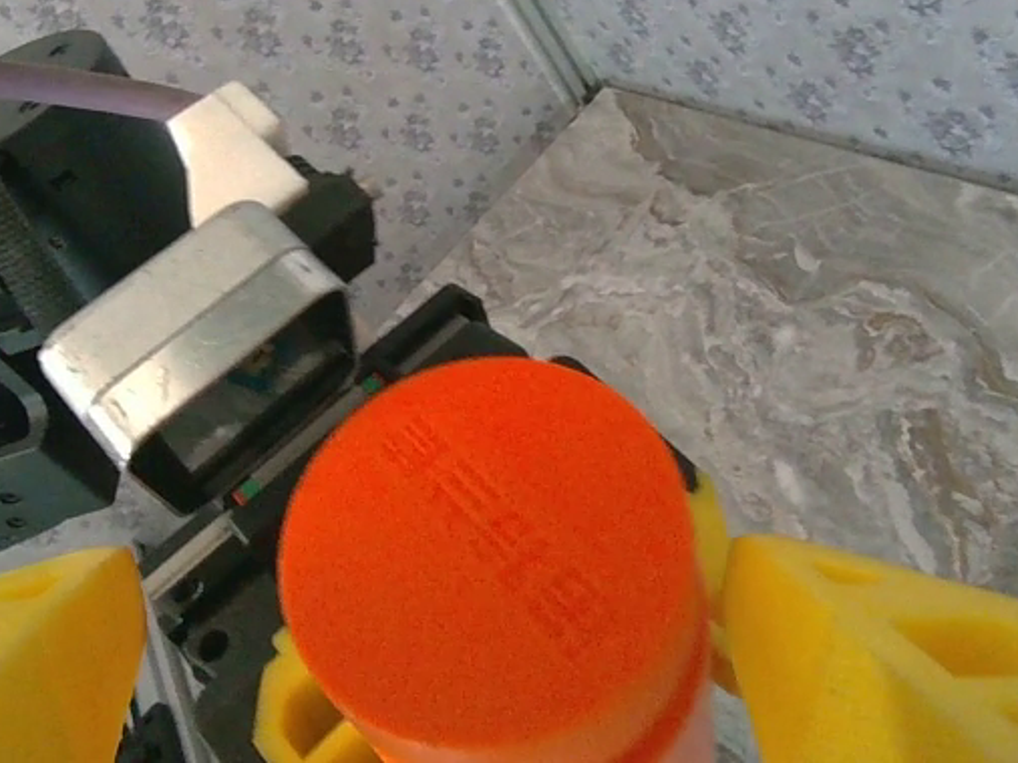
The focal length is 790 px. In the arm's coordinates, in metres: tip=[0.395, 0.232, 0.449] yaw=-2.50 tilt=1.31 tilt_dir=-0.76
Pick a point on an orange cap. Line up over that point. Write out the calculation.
Orange cap: at (493, 602)
Where the gripper would land: (432, 578)
Error right in the picture ≈ 0.011 m
Error up in the picture ≈ -0.007 m
Picture right, in the arm's axes = (cos(yaw), sin(yaw)) = (cos(-2.50), sin(-2.50)) = (-0.801, -0.598)
Picture up, in the arm's axes = (-sin(yaw), cos(yaw)) = (0.598, -0.801)
Move = error right × picture right + error up × picture up = 0.011 × (-0.801, -0.598) + (-0.007) × (0.598, -0.801) = (-0.013, -0.001) m
New position = tip + move = (0.395, 0.232) + (-0.013, -0.001) = (0.382, 0.231) m
Distance to move = √((-0.013)² + (-0.001)²) = 0.013 m
Lined up already (within 0.02 m)? 0.013 < 0.02, so yes
